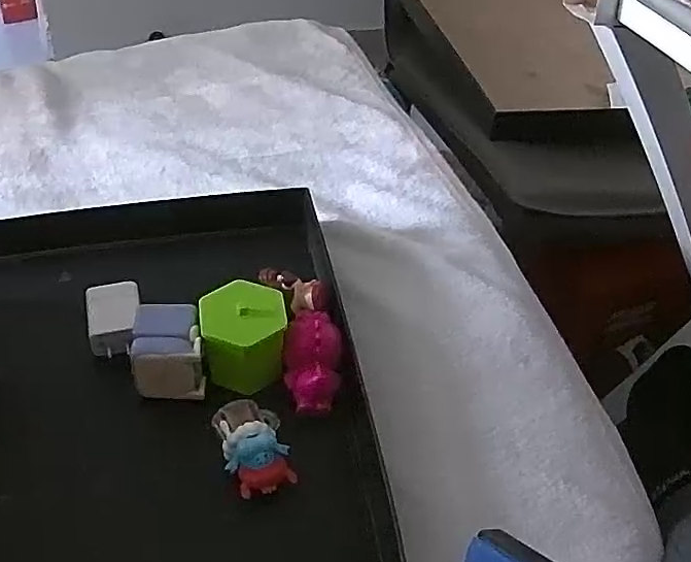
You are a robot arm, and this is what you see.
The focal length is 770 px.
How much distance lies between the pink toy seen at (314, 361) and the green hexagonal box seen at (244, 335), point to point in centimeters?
approximately 4.6 cm
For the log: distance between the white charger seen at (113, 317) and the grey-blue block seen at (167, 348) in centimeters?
approximately 7.1 cm
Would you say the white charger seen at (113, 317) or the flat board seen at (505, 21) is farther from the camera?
the flat board
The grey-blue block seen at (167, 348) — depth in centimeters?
approximately 44.8 cm
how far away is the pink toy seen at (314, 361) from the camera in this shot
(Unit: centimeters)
approximately 46.4 cm
